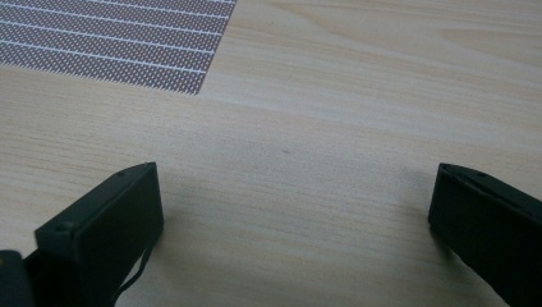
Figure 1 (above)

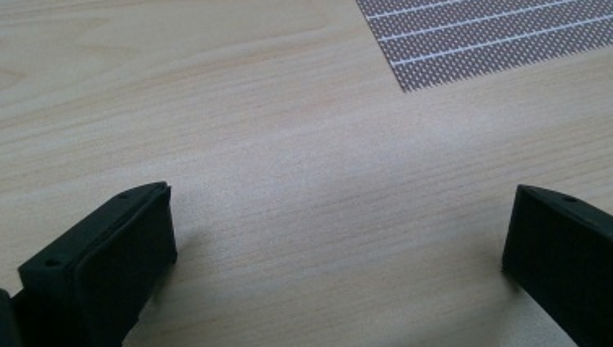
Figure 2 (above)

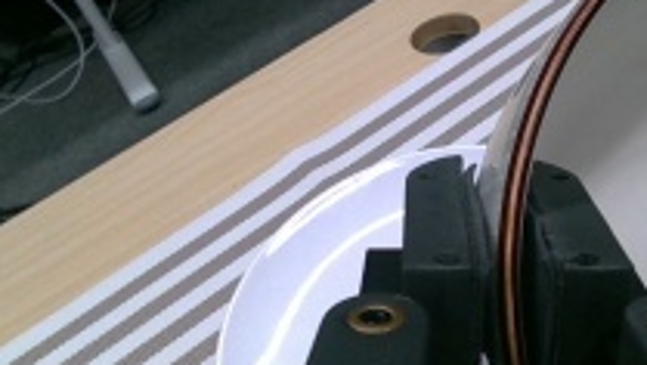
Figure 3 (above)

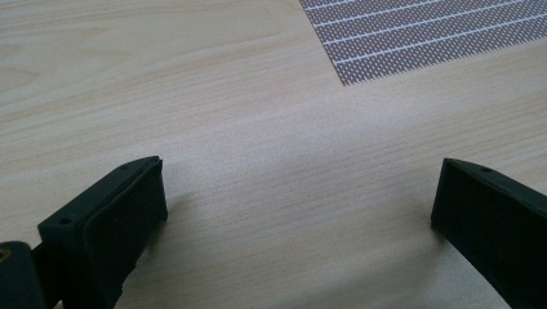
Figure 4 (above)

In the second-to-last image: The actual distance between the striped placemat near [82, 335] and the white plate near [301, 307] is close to 12.6 centimetres.
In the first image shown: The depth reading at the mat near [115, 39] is 13.7 centimetres.
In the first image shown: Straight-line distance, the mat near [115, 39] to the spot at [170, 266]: 11.4 centimetres.
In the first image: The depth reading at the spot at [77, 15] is 14.5 centimetres.
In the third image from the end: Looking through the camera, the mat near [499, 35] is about 13.7 centimetres away.
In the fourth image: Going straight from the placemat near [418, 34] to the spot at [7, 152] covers 18.7 centimetres.
